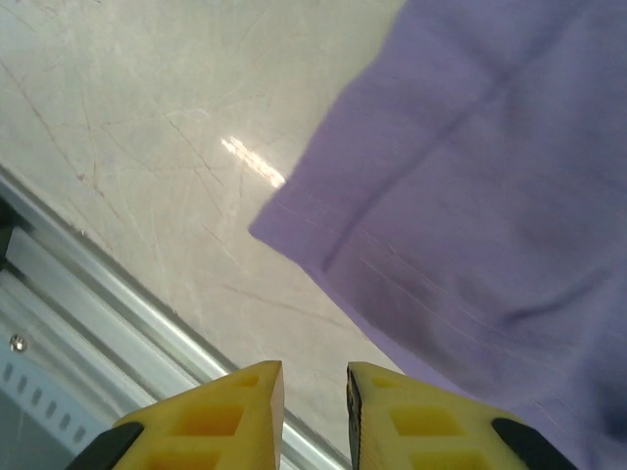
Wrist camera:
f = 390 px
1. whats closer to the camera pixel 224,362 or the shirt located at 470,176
the shirt located at 470,176
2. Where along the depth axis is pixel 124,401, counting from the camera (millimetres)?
around 192 millimetres
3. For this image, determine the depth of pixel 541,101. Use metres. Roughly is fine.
around 0.10 metres
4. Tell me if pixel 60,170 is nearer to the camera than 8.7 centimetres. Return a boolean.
false
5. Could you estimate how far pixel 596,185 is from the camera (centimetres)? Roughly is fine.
around 10 centimetres
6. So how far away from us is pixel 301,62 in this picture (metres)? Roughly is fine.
around 0.12 metres
